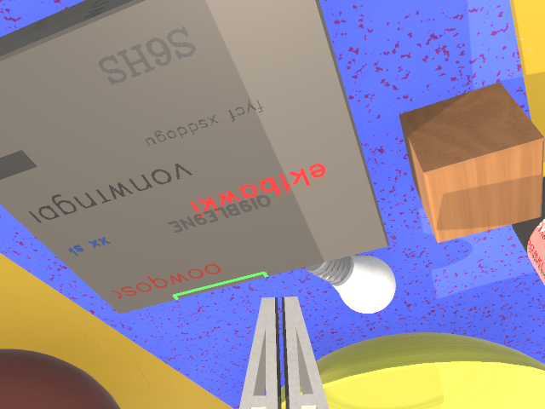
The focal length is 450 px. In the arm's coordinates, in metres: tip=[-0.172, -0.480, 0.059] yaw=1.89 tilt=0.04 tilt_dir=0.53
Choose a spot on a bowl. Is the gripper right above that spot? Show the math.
Bowl: at (430, 380)
Where the gripper would land: (275, 212)
Gap right in the picture ≈ 0.089 m
Gap up in the picture ≈ -0.161 m
Picture right, in the arm's axes = (cos(yaw), sin(yaw)) = (cos(1.89), sin(1.89)) = (-0.314, 0.949)
Picture up, in the arm's axes = (-sin(yaw), cos(yaw)) = (-0.949, -0.314)
Move = gap right * picture right + gap up * picture up = 0.089 * (-0.314, 0.949) + (-0.161) * (-0.949, -0.314) = (0.125, 0.135) m
Target = tip + move = (-0.172, -0.480) + (0.125, 0.135) = (-0.047, -0.345) m
Length of the move = sqrt(0.125^2 + 0.135^2) = 0.184 m
Lined up (within 0.02 m)? 0.184 >= 0.02, so no
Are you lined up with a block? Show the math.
Block: at (474, 162)
Where the gripper would land: (275, 212)
Gap right in the picture ≈ 0.054 m
Gap up in the picture ≈ 0.026 m
Picture right, in the arm's axes = (cos(yaw), sin(yaw)) = (cos(1.89), sin(1.89)) = (-0.314, 0.949)
Picture up, in the arm's axes = (-sin(yaw), cos(yaw)) = (-0.949, -0.314)
Move = gap right * picture right + gap up * picture up = 0.054 * (-0.314, 0.949) + 0.026 * (-0.949, -0.314) = (-0.042, 0.043) m
Target = tip + move = (-0.172, -0.480) + (-0.042, 0.043) = (-0.214, -0.437) m
Length of the move = sqrt((-0.042)^2 + 0.043^2) = 0.060 m
Lined up (within 0.02 m)? 0.060 >= 0.02, so no
